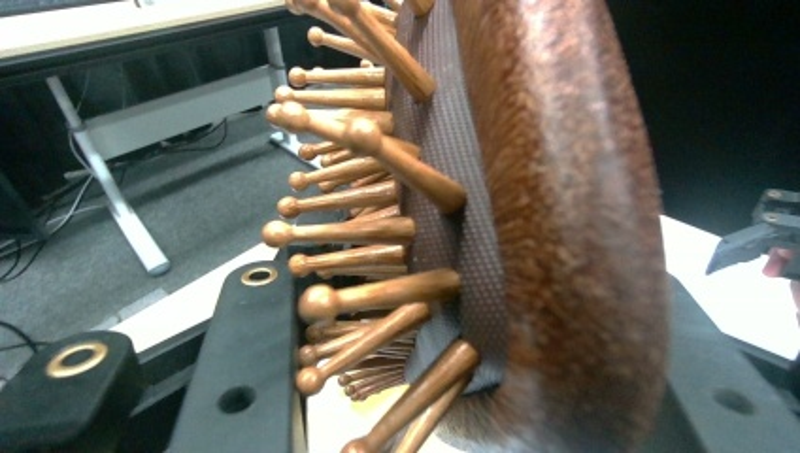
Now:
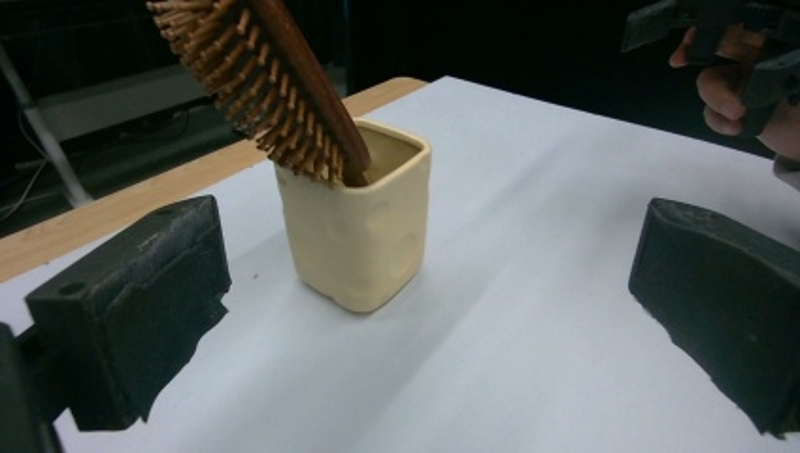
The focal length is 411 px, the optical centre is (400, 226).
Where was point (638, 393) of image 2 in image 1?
out of view
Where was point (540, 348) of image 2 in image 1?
out of view
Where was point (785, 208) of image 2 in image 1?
out of view
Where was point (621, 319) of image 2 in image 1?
out of view
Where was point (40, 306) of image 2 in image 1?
on the gripper
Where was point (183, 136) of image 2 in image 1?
[221, 147]
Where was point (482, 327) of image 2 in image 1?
out of view
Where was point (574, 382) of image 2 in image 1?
out of view
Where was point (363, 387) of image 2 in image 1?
out of view
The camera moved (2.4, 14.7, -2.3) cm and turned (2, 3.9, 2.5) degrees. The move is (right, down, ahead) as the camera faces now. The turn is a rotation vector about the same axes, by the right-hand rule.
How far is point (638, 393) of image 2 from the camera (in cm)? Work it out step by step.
Match in image 1: out of view, so can't triangulate
Estimated depth ≈ 25.3 cm
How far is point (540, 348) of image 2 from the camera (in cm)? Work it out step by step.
Match in image 1: out of view, so can't triangulate
Estimated depth ≈ 27.9 cm
